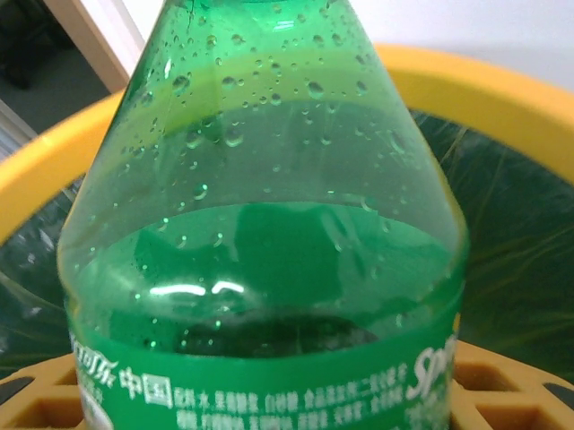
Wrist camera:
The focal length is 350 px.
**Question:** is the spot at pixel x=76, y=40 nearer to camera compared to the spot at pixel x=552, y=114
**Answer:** no

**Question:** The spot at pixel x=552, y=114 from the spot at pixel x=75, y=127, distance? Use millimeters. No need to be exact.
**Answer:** roughly 176 millimeters

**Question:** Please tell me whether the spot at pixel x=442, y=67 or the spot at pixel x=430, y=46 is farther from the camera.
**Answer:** the spot at pixel x=430, y=46

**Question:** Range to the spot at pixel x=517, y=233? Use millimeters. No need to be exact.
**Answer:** roughly 134 millimeters

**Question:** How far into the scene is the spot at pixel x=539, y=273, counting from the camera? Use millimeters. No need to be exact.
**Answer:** roughly 132 millimeters

